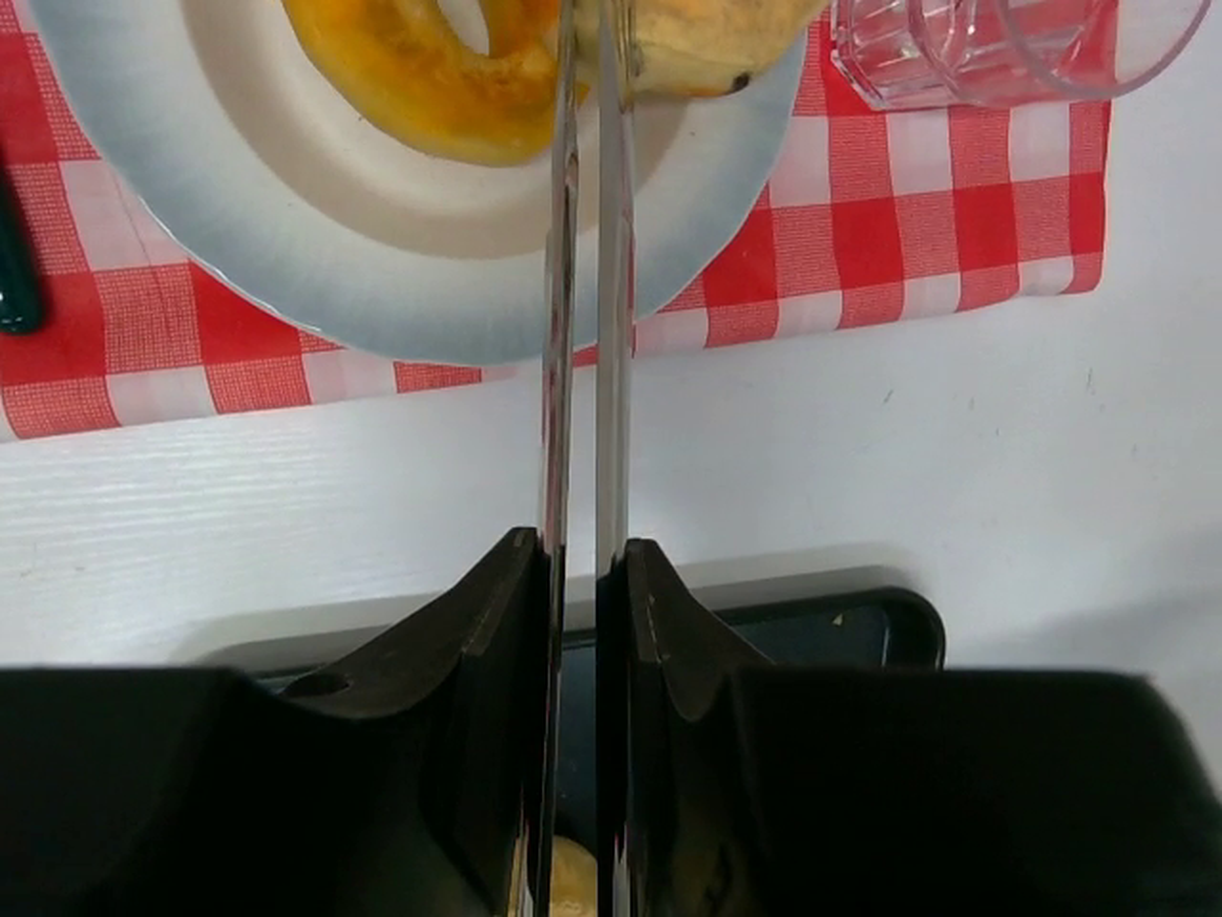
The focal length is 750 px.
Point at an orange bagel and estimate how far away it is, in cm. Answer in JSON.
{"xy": [461, 104], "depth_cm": 21.5}
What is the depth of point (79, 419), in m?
0.226
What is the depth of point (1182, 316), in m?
0.368
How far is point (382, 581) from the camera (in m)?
0.284
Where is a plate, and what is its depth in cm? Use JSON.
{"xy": [396, 253], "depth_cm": 22.1}
